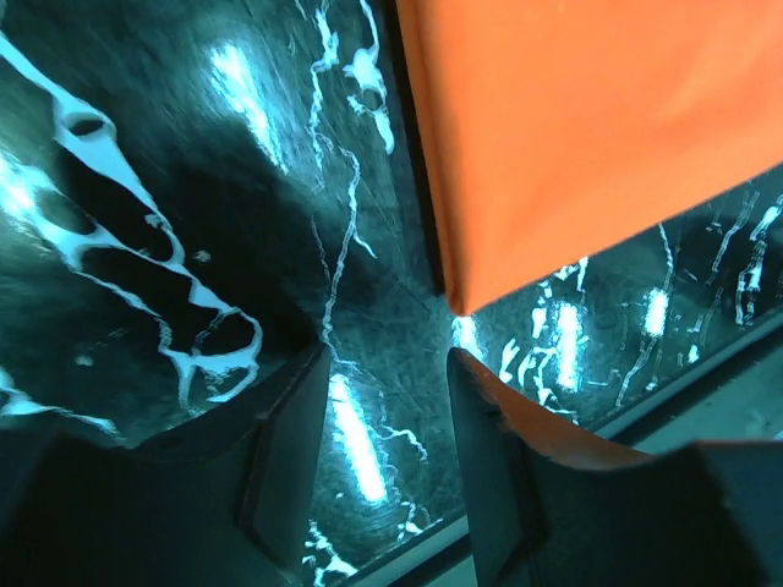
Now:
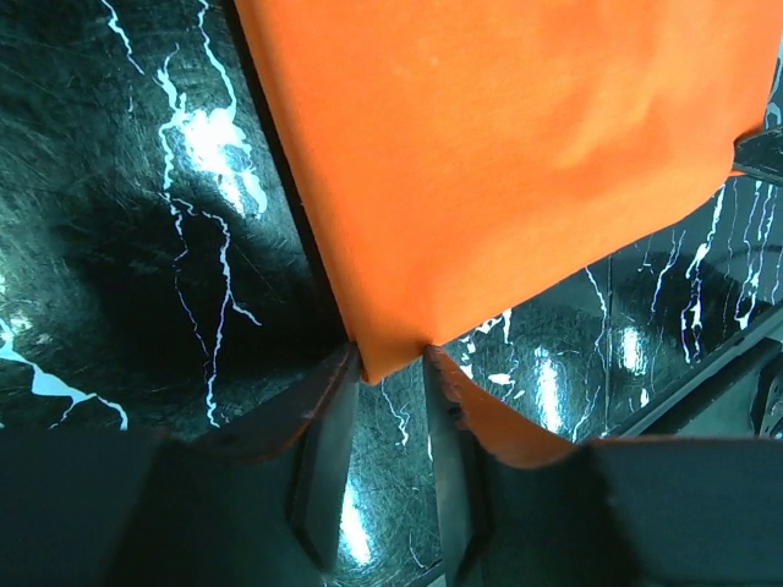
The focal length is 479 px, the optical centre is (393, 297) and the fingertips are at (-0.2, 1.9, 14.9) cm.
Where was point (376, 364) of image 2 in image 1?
[471, 297]
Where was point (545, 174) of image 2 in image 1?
[646, 124]
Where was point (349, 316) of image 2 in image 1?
[454, 251]
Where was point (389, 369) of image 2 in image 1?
[480, 303]
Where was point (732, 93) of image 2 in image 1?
out of view
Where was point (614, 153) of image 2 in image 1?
[713, 107]
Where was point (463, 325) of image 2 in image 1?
[546, 267]
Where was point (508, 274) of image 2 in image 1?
[597, 219]
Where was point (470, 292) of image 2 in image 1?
[563, 234]
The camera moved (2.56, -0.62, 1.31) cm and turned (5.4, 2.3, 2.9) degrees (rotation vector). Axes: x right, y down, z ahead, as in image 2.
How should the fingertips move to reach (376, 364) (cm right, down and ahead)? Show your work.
Match in image 1: (471, 297)
Lens distortion: small
Without the rotation = (471, 297) rotated by (-5.4, -2.3, -2.9) degrees = (453, 339)
Disparity in x = 453 - 376 = 77 px
Pixels from centre = 453 - 393 = 60 px
Depth = (focal length × move right - pixels from centre × move ahead) / disparity = (479 × 2.56 - 60 × 1.31) / 77 = (1226.24 - 78.6) / 77 = 1147.64 / 77 = 14.9 cm
Right of the camera = (x - centre x) × depth / focal length = (376 - 393) × 14.9 / 479 = -0.5 cm
Down from the camera = (y - centre y) × depth / focal length = (364 - 297) × 14.9 / 479 = 2.1 cm
From the fingertips = (right, down, depth) - fingertips = (-0.5, 2.1, 14.9) - (-0.2, 1.9, 14.9) = (-0.3, 0.2, 0.0) cm
If I closed now, would that point be between the fingertips? yes
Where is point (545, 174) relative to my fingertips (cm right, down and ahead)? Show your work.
Match in image 1: (646, 124)
Lens distortion: small
Without the rotation = (646, 124) rotated by (-5.4, -2.3, -2.9) degrees = (607, 165)
Disparity in x = 607 - 545 = 62 px
Pixels from centre = 607 - 393 = 214 px
Depth = (focal length × move right - pixels from centre × move ahead) / disparity = (479 × 2.56 - 214 × 1.31) / 62 = (1226.24 - 280.34) / 62 = 945.9 / 62 = 15.3 cm
Right of the camera = (x - centre x) × depth / focal length = (545 - 393) × 15.3 / 479 = 4.9 cm
Down from the camera = (y - centre y) × depth / focal length = (174 - 297) × 15.3 / 479 = -3.9 cm
From the fingertips = (right, down, depth) - fingertips = (4.9, -3.9, 15.3) - (-0.2, 1.9, 14.9) = (5.1, -5.8, 0.4) cm
If I closed now, would that point be between the fingertips? no
